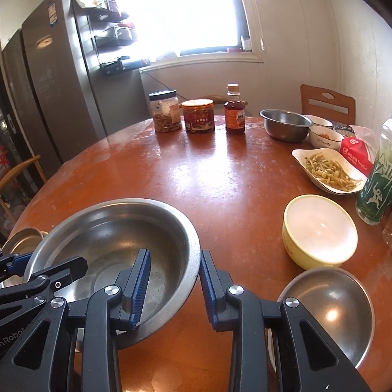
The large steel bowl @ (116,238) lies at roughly 16.6 centimeters from the camera.
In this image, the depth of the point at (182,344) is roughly 14.6 centimeters.
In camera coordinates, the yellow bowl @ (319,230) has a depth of 22.2 centimeters.
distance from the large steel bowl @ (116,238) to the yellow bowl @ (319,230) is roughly 26.4 centimeters
